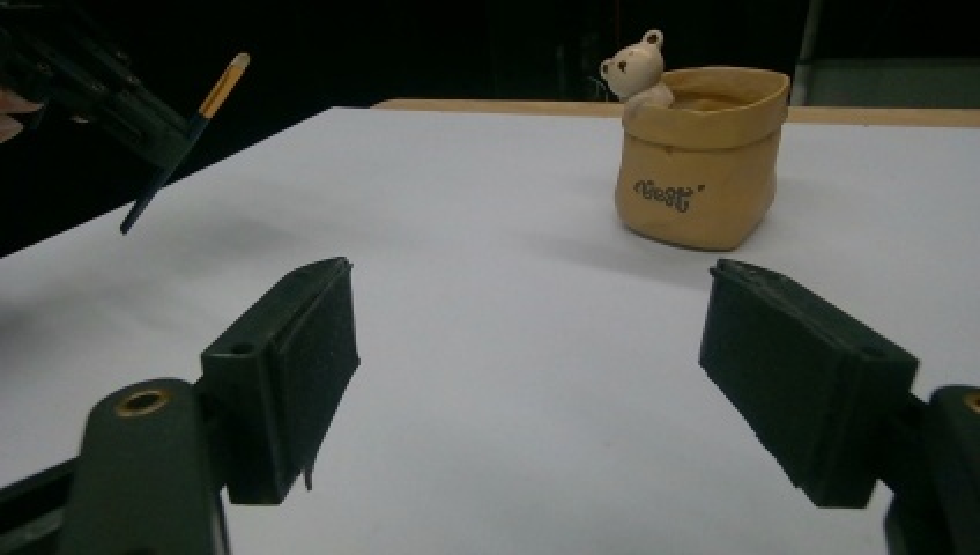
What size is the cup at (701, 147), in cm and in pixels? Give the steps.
True size ≈ 10.3 cm
Endpoints: (692, 249), (709, 67)
Apparent size = sqrt((709 - 692)^2 + (249 - 67)^2) = 183 px
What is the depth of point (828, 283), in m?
0.232
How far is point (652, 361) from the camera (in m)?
0.213
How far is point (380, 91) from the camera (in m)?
1.320
